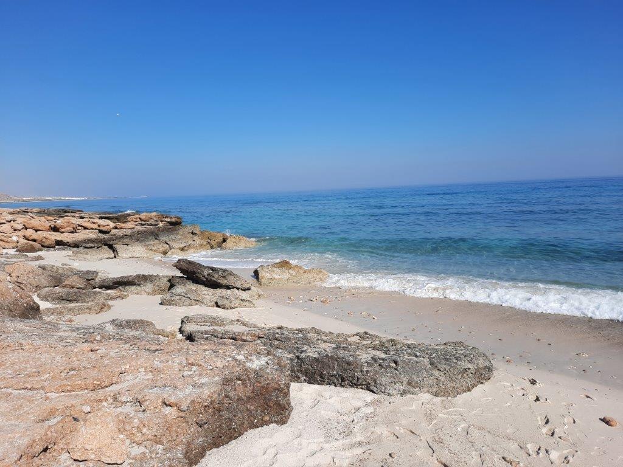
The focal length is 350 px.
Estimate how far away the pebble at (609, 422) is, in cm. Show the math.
Endpoints: (599, 418), (616, 426)
Real span ≈ 20.0 cm
Apparent span = √((616 - 599)² + (426 - 418)²) = 19 px
Distance from the camera = focal length × real span / apparent span = 350 × 20.0 / 19 = 368.4 cm
